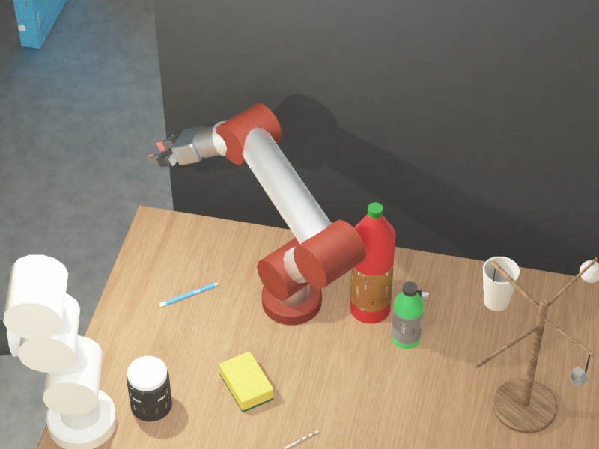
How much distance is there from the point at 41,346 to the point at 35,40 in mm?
2203

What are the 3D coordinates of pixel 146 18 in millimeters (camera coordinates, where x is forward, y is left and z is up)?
(4724, 513, 690)

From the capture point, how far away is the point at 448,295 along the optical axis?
3.065 metres

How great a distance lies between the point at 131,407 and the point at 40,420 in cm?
84.3

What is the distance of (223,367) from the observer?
288.7 centimetres

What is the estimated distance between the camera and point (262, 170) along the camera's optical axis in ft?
9.746

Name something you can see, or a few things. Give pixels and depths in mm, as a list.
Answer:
- jar [149,388]: 2758 mm
- bottle [374,269]: 2883 mm

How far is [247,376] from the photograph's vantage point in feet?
9.414

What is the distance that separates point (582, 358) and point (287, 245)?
0.660 meters

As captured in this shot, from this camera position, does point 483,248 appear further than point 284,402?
Yes

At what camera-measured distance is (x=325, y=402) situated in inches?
113.02

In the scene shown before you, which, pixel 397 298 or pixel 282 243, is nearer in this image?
pixel 397 298

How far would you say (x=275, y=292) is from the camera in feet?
9.704

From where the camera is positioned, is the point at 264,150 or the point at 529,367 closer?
the point at 529,367

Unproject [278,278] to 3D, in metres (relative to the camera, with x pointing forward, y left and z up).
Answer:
(2.913, 0.042, -0.110)

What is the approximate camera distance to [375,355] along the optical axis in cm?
295.3

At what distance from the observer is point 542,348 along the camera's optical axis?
2.964 metres

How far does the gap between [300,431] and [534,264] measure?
92.7 cm
